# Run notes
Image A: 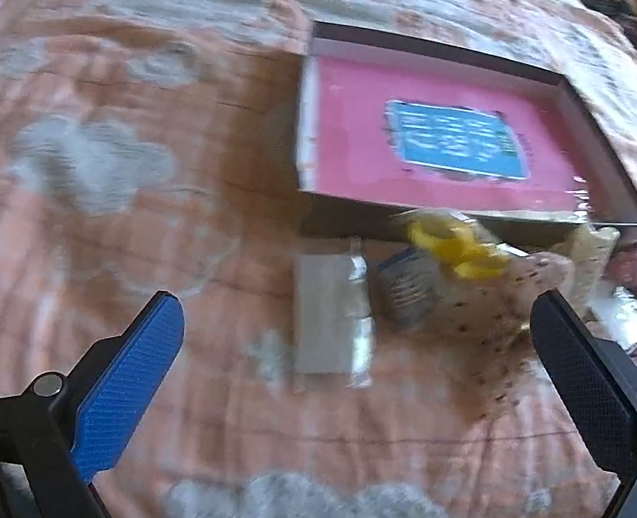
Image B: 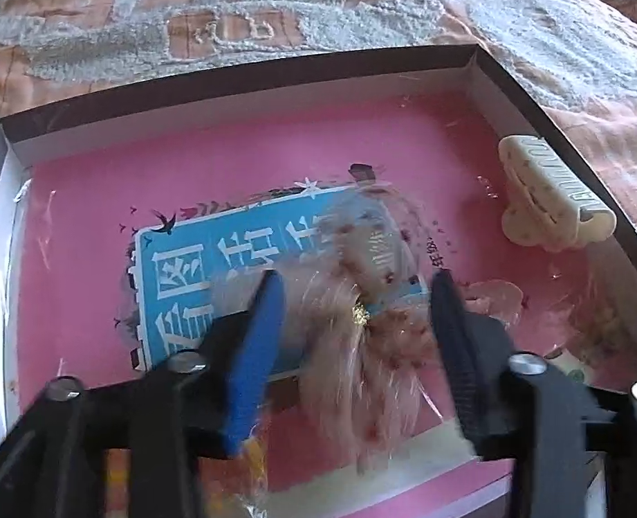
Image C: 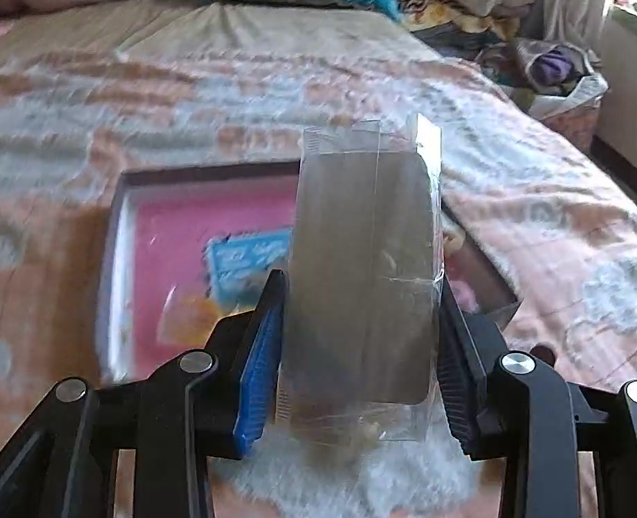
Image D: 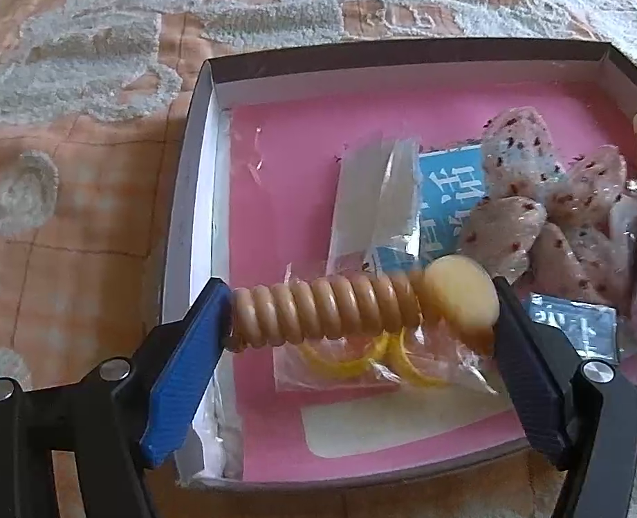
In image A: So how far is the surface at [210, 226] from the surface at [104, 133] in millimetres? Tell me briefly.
Somewhere around 125 mm.
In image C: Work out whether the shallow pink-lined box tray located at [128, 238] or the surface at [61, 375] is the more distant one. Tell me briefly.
The shallow pink-lined box tray located at [128, 238], I'd say.
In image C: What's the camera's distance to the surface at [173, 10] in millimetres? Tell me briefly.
Estimated at 960 mm.
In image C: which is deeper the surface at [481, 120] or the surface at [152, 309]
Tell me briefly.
Probably the surface at [481, 120].
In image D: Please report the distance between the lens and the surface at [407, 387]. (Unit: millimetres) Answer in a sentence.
It's roughly 159 mm from the lens.
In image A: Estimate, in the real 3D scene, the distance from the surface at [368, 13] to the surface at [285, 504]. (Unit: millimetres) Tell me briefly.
Close to 501 mm.
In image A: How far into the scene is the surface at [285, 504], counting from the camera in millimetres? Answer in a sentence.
It's about 202 mm away.
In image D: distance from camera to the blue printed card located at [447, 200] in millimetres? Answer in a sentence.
The blue printed card located at [447, 200] sits about 206 mm away.
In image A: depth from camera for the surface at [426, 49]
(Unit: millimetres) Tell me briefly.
Approximately 388 mm.
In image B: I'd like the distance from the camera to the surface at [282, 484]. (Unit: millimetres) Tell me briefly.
Maybe 142 mm.
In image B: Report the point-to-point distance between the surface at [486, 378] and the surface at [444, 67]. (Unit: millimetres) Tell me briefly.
Roughly 221 mm.
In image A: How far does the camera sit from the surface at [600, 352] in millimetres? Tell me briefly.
77 mm or so.
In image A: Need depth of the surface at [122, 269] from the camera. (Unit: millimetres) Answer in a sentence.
It's roughly 241 mm from the lens.
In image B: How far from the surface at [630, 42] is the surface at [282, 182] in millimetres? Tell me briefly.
Roughly 440 mm in a straight line.
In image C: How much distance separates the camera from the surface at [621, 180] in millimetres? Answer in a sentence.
It's 1503 mm away.
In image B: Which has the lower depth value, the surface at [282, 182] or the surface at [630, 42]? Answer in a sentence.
The surface at [282, 182] is the nearer one.
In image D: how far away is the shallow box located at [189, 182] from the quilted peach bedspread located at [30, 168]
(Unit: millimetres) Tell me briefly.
Roughly 136 mm in a straight line.
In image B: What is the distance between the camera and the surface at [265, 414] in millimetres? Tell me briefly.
About 154 mm.
